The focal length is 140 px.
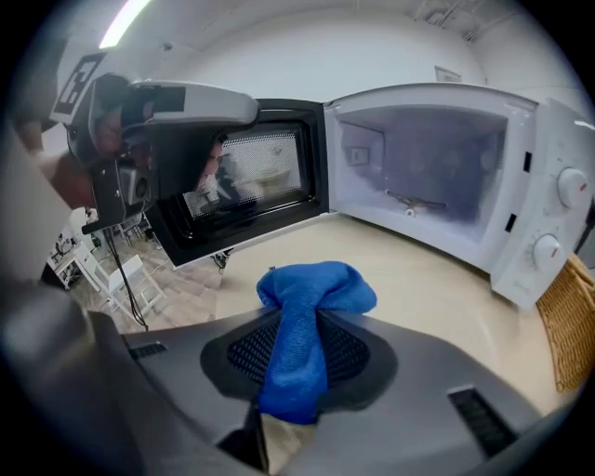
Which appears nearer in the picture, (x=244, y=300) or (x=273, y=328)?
(x=273, y=328)

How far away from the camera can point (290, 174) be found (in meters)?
0.26

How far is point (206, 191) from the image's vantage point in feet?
0.67

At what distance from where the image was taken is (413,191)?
0.32 metres

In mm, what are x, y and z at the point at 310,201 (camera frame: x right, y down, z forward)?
(21, -78, 291)

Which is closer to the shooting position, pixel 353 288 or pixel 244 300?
pixel 353 288

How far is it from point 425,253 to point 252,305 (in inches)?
10.97

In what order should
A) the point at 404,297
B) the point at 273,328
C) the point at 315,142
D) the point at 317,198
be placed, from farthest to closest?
the point at 317,198, the point at 315,142, the point at 404,297, the point at 273,328

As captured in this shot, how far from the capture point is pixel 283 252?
243mm

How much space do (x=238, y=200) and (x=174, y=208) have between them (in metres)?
0.11

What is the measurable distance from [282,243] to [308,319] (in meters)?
0.19

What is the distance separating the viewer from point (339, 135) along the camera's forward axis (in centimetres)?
24.5

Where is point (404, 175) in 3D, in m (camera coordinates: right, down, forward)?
(0.313, -0.188, 0.343)

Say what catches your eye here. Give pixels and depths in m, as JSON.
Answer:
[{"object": "cloth", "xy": [310, 296], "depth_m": 0.097}]

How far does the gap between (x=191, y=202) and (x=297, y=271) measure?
8.53 inches

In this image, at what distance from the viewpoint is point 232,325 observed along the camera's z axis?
65 millimetres

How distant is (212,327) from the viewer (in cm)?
6.1

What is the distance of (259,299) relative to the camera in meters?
0.16
